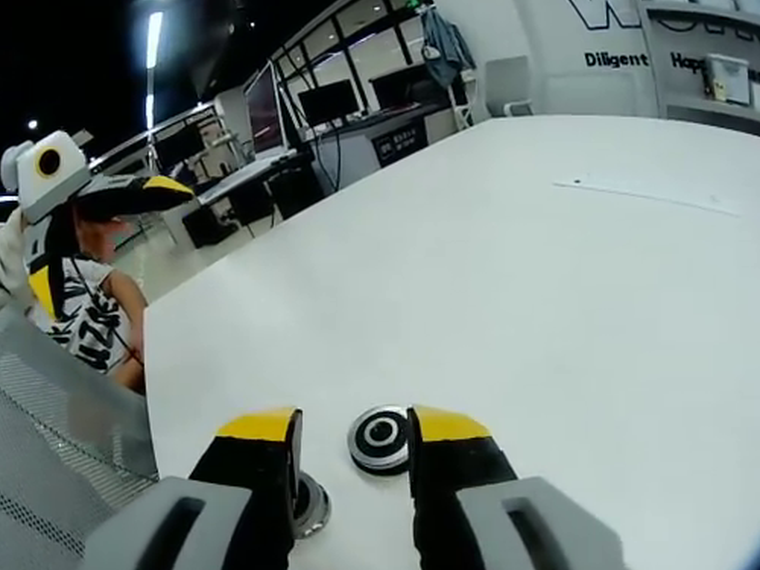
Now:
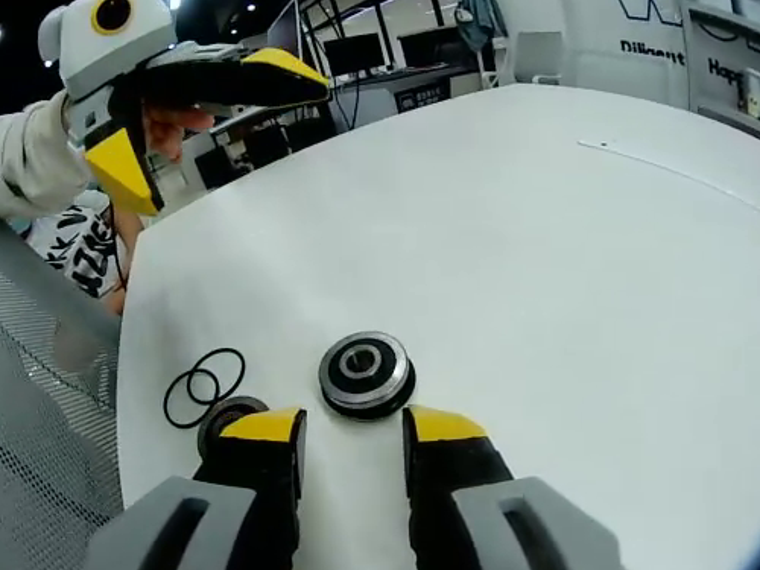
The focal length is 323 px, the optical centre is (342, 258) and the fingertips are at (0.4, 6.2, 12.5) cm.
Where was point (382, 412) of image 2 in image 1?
[402, 469]
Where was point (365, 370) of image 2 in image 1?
[386, 438]
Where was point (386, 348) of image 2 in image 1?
[401, 418]
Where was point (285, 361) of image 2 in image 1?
[313, 432]
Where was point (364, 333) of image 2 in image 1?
[381, 407]
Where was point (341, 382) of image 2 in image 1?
[366, 448]
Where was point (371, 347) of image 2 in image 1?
[389, 419]
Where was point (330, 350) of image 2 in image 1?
[355, 422]
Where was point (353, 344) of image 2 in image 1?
[374, 417]
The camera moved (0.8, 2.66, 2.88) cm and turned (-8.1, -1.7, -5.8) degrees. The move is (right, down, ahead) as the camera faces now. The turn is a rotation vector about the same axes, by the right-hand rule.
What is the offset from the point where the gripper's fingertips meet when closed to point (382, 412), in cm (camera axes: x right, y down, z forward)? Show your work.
Same point in image 1: (402, 469)
Lens distortion: too large to triangulate
Depth ≈ 12.6 cm
Right of the camera ≈ 1.7 cm
Down from the camera ≈ 6.6 cm
From the fingertips = (right, down, depth) - fingertips = (1.7, 6.6, 12.6) - (0.4, 6.2, 12.5) = (1.3, 0.4, 0.1) cm
Between the fingers? yes
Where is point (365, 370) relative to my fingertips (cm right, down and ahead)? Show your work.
Same point in image 1: (386, 438)
Lens distortion: too large to triangulate
Depth ≈ 13.6 cm
Right of the camera ≈ 1.0 cm
Down from the camera ≈ 4.9 cm
From the fingertips = (right, down, depth) - fingertips = (1.0, 4.9, 13.6) - (0.4, 6.2, 12.5) = (0.6, -1.3, 1.1) cm
Between the fingers? maybe
